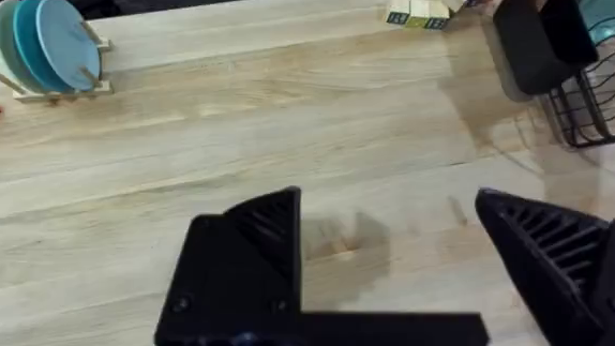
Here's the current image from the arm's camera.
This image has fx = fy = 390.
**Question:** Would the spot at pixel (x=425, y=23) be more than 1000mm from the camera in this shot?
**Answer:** Nope.

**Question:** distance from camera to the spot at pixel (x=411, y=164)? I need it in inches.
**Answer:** Approx. 22.7in.

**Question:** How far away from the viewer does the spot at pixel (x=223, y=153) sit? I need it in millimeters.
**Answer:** Approx. 555mm.

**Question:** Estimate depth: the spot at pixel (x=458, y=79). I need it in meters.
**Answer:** Approx. 0.615m.

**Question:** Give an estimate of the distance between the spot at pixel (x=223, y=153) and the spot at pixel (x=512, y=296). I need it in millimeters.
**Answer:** Approx. 451mm.

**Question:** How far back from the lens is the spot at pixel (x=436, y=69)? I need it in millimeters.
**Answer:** Approx. 616mm.

